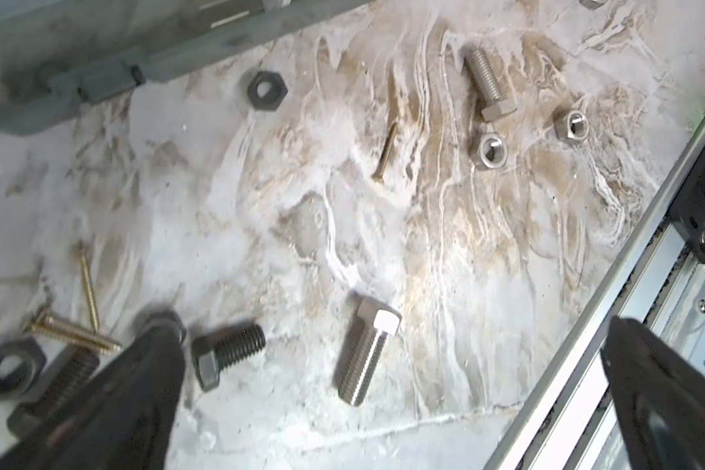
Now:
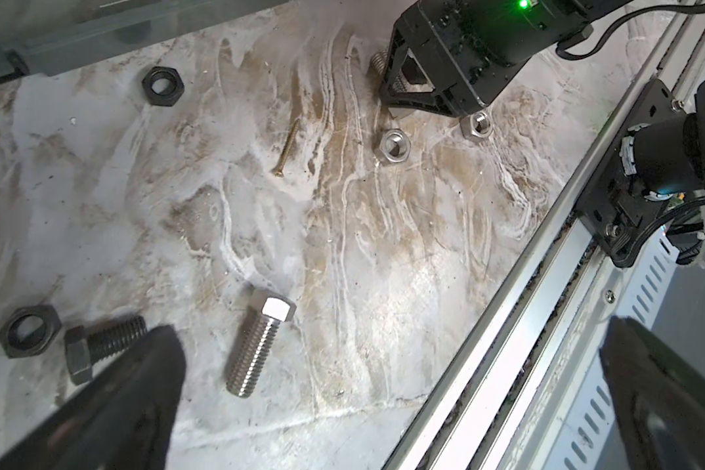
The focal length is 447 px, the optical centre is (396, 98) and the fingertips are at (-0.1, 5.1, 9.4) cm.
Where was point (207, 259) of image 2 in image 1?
[314, 267]
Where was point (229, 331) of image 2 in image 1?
[337, 338]
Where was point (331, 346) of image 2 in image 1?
[432, 354]
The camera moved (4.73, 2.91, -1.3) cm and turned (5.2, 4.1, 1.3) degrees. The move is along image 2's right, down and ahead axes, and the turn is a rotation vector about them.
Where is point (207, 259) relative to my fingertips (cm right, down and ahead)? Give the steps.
In image 1: (314, 267)
Lens distortion: small
With the camera's turn undone = (314, 267) rotated by (-5.2, -4.1, -1.3) degrees = (281, 321)
Disparity in x = 281 − 207 = 74 px
Pixels from centre = 281 − 396 = -115 px
Depth = (focal length × move right − pixels from centre × move ahead) ÷ disparity = (447 × 4.73 − (-115) × (-1.3)) ÷ 74 = (2114.31 − 149.5) ÷ 74 = 1964.81 ÷ 74 = 26.6 cm
Right of the camera ≈ -11.2 cm
Down from the camera ≈ 8.9 cm
From the fingertips = (right, down, depth) − fingertips = (-11.2, 8.9, 26.6) − (-0.1, 5.1, 9.4) = (-11.1, 3.8, 17.2) cm
Would the fingertips close on that exact spot? no
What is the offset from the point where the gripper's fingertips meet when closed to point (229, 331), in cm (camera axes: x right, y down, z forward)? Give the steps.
In image 1: (337, 338)
Lens distortion: small
With the camera's turn undone = (337, 338) rotated by (-5.2, -4.1, -1.3) degrees = (306, 398)
Disparity in x = 306 − 229 = 77 px
Pixels from centre = 306 − 396 = -90 px
Depth = (focal length × move right − pixels from centre × move ahead) ÷ disparity = (447 × 4.73 − (-90) × (-1.3)) ÷ 77 = (2114.31 − 117) ÷ 77 = 1997.31 ÷ 77 = 25.9 cm
Right of the camera ≈ -9.6 cm
Down from the camera ≈ 12.6 cm
From the fingertips = (right, down, depth) − fingertips = (-9.6, 12.6, 25.9) − (-0.1, 5.1, 9.4) = (-9.5, 7.5, 16.5) cm
Would the fingertips close on that exact spot? no
